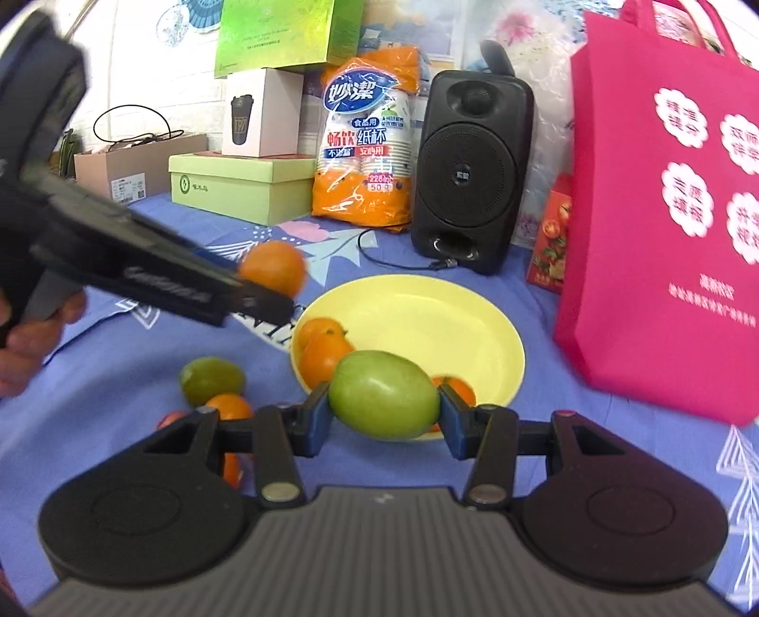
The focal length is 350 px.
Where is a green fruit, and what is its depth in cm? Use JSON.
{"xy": [380, 393], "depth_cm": 11.8}
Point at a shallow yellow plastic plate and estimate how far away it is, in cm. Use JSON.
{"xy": [446, 328], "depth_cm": 31.3}
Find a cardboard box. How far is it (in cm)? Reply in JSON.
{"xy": [124, 176], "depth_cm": 53.0}
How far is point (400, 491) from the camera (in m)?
0.057
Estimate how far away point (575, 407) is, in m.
0.239
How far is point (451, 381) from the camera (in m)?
0.219
